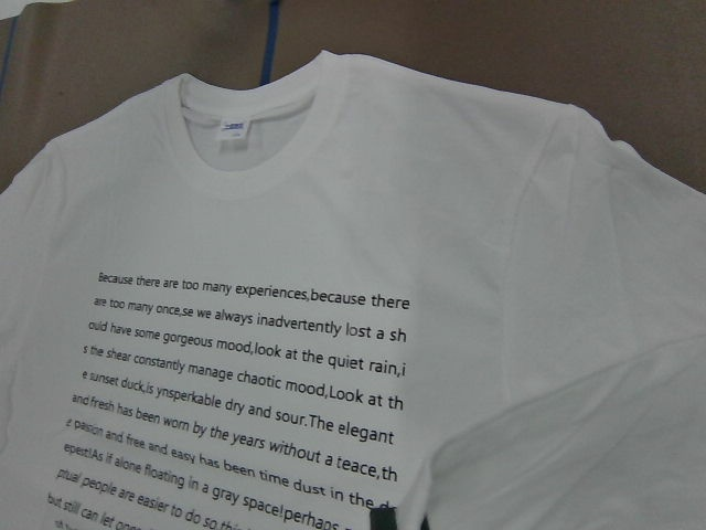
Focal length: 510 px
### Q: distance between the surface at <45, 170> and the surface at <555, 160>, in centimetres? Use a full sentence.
Going straight from the surface at <45, 170> to the surface at <555, 160> covers 51.1 cm.

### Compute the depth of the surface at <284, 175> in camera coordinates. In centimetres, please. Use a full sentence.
The camera is separated from the surface at <284, 175> by 41.9 cm.

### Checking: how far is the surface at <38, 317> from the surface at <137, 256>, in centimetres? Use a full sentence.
The distance from the surface at <38, 317> to the surface at <137, 256> is 13.6 cm.

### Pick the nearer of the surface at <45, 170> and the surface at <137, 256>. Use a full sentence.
Comparing how far the surface at <45, 170> and the surface at <137, 256> are from the camera, the nearer is the surface at <137, 256>.

